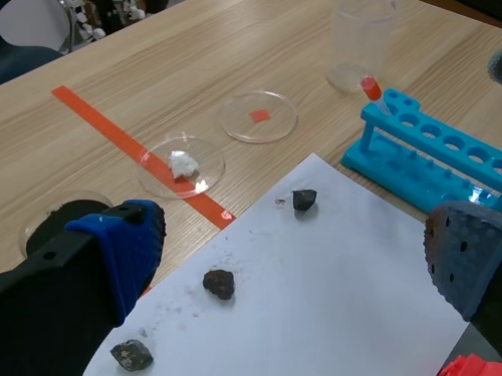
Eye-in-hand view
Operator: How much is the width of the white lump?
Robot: Somewhere near 1.2 in.
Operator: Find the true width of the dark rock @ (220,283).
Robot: Something like 1.0 in.
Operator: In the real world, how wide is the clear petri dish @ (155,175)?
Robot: Roughly 3.6 in.
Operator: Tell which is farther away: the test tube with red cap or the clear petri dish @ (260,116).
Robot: The clear petri dish is the farther one.
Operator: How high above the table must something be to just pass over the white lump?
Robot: It reaches 0.6 in.
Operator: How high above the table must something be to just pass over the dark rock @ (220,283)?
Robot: Its top is 0.7 in up.
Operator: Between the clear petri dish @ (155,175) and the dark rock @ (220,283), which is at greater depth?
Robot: The farther one is the clear petri dish.
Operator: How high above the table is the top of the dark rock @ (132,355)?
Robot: It reaches 1.0 in.
